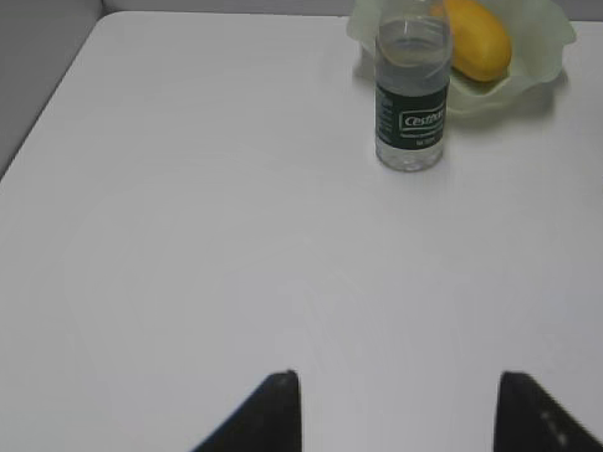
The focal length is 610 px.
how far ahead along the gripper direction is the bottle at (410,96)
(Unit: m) 0.373 metres
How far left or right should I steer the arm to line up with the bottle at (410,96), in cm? 1.6 centimetres right
